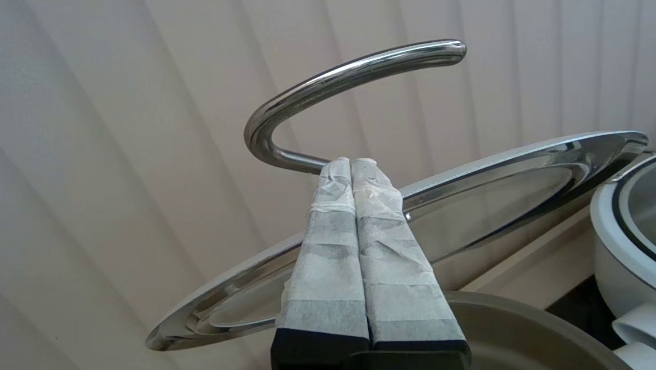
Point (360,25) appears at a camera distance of 34cm.
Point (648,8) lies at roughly 51cm from the camera.
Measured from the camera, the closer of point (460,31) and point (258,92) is point (258,92).
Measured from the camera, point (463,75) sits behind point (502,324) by 7cm.
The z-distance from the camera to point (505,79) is 44cm.
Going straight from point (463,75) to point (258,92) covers 24cm.
